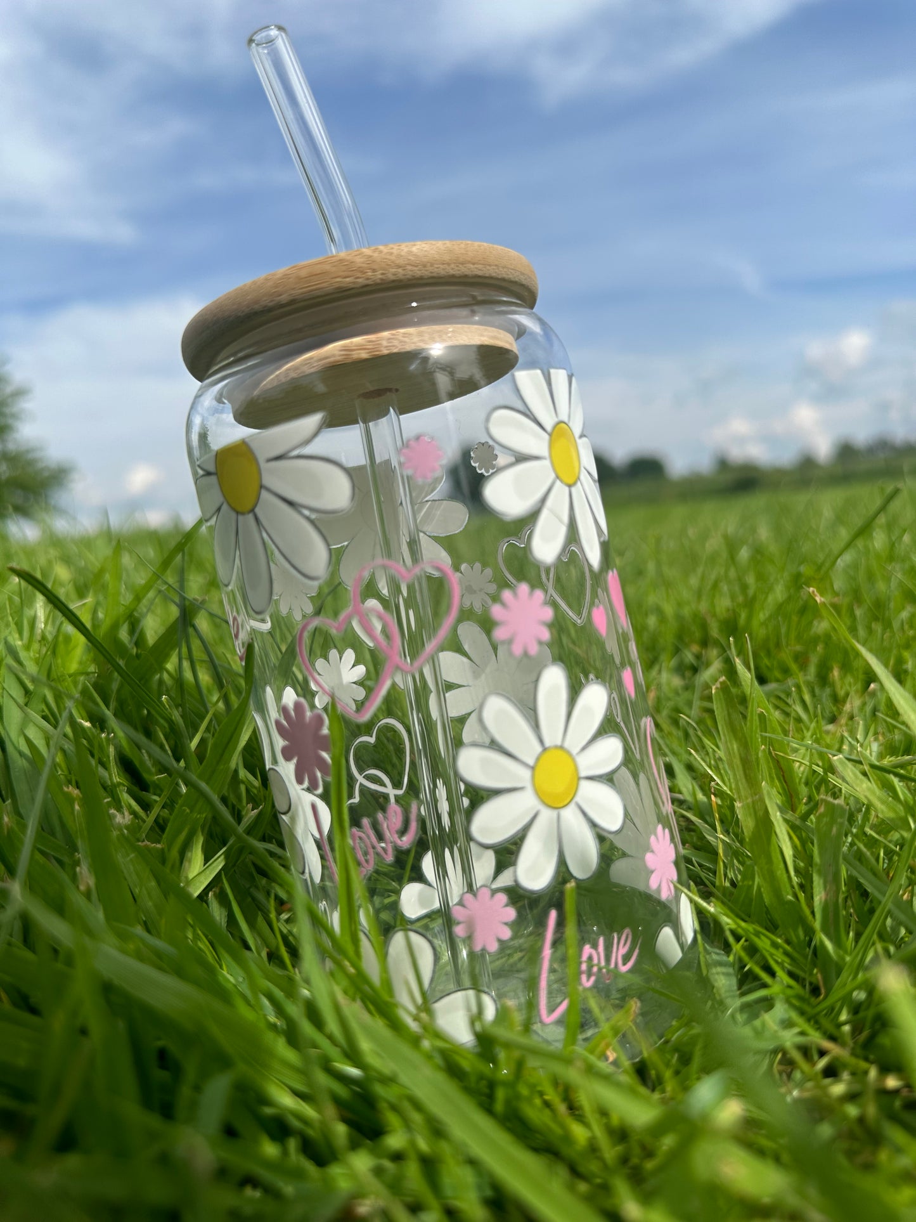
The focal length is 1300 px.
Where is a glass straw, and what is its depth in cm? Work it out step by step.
Pixel: (307, 138)
Endpoints: (263, 28), (353, 248)
Size in the image = sqrt((353 - 263)^2 + (248 - 28)^2) = 238 px
Actual size: about 5.0 cm
Depth = focal length * actual size / size in the image = 1300 * 5.0 / 238 = 27.3 cm
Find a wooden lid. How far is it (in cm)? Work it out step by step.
Pixel: (353, 284)
Endpoints: (187, 325), (527, 259)
Size in the image = sqrt((527 - 187)^2 + (325 - 259)^2) = 346 px
Actual size: about 6.1 cm
Depth = focal length * actual size / size in the image = 1300 * 6.1 / 346 = 22.9 cm
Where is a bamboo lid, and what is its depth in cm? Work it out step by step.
Pixel: (370, 350)
Endpoints: (184, 359), (536, 299)
Size in the image = sqrt((536 - 184)^2 + (359 - 299)^2) = 357 px
Actual size: about 6.5 cm
Depth = focal length * actual size / size in the image = 1300 * 6.5 / 357 = 23.7 cm
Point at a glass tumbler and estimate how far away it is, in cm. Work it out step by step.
Pixel: (440, 633)
Endpoints: (330, 260), (562, 1037)
Size in the image = sqrt((562 - 330)^2 + (1037 - 260)^2) = 811 px
Actual size: about 15.5 cm
Depth = focal length * actual size / size in the image = 1300 * 15.5 / 811 = 24.8 cm
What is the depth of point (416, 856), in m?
0.266
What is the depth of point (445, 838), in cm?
26.2
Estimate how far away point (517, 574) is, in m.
0.253
